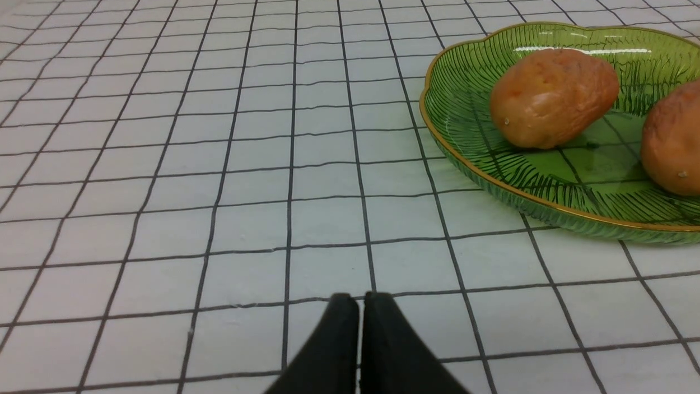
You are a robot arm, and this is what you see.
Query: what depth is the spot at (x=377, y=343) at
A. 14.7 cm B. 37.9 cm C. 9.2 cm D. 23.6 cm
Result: C. 9.2 cm
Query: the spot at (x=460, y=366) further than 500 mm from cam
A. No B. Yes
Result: A. No
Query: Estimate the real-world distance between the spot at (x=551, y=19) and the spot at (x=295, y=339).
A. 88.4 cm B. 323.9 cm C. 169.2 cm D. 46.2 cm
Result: D. 46.2 cm
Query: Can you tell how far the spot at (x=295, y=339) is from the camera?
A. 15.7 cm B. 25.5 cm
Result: B. 25.5 cm
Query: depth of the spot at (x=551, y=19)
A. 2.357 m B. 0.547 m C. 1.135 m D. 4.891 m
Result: B. 0.547 m
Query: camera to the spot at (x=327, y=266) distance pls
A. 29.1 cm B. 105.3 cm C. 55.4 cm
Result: A. 29.1 cm
